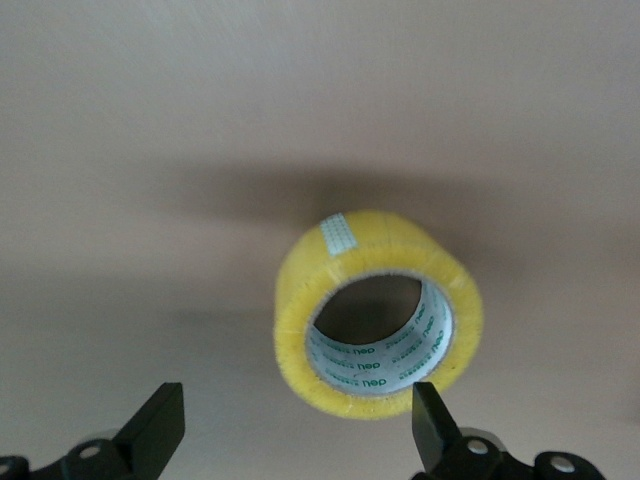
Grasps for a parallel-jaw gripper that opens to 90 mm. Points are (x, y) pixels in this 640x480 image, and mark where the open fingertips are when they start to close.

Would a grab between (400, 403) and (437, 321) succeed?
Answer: No

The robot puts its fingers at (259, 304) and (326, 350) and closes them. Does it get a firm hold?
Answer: No

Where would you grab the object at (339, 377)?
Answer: [[407, 292], [474, 263]]

